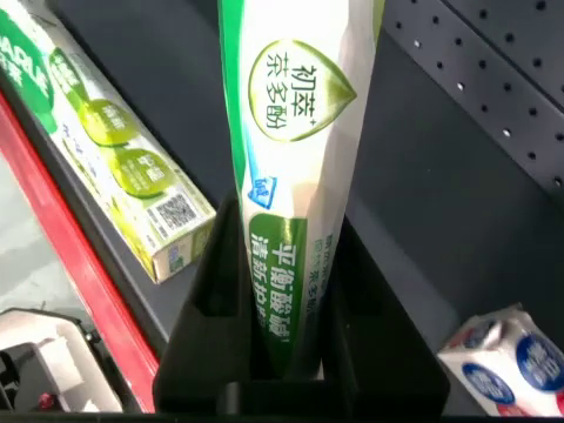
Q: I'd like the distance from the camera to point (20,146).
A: 243 mm
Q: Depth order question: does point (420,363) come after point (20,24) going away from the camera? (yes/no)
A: no
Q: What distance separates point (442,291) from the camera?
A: 258 mm
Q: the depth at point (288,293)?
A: 72 mm
